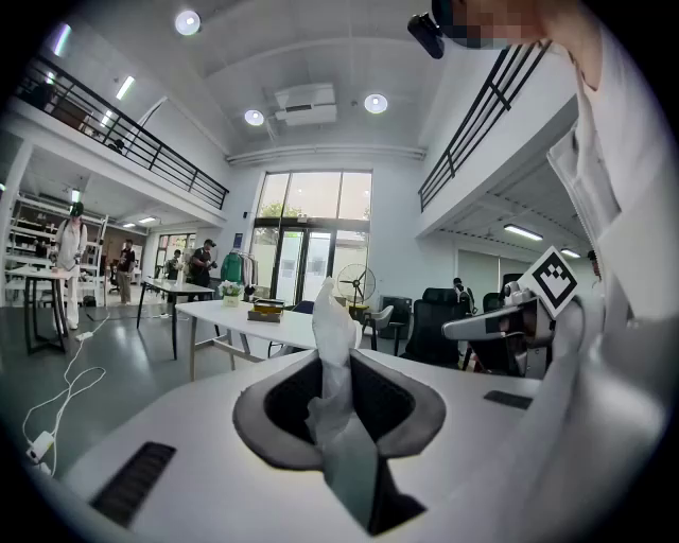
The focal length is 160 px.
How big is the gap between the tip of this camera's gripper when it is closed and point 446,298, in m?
1.685

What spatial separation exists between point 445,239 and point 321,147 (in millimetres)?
4231

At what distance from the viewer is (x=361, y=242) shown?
4207mm

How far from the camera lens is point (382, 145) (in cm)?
355.7

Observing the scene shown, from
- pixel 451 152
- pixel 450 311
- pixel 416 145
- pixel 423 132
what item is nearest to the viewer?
pixel 450 311

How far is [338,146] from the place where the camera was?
3.797 metres

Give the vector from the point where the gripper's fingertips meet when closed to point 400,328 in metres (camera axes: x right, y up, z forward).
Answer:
(0.536, -0.429, 1.146)

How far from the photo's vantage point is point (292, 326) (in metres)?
0.843

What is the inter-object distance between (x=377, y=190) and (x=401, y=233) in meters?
1.389

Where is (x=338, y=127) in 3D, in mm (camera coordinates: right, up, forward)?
(86, 4236, 3779)

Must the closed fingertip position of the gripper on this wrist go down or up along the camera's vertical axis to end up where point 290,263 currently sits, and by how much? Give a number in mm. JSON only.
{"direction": "up", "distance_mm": 273}

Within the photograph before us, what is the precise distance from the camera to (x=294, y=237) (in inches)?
175.96

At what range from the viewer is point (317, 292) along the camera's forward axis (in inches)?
167.14

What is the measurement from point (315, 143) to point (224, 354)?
5.360 m

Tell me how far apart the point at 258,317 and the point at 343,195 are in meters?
4.355

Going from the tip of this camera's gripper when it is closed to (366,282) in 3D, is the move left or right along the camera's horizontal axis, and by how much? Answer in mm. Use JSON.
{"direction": "right", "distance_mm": 595}

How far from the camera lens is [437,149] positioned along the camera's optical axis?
2.777m

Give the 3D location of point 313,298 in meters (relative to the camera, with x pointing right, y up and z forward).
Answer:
(-0.608, -0.736, 4.251)

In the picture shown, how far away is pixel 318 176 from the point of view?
4560 millimetres

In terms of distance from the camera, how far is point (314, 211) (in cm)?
443.9

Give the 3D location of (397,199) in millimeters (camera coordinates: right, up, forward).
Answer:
(1642, 1921, 3934)

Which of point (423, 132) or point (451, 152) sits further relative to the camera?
point (423, 132)

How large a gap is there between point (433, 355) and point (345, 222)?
373.0cm

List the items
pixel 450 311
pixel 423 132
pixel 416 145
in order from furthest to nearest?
1. pixel 416 145
2. pixel 423 132
3. pixel 450 311

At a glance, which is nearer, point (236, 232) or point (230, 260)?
point (230, 260)

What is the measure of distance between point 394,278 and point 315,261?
6.887 feet

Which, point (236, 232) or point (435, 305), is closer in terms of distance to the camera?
point (435, 305)
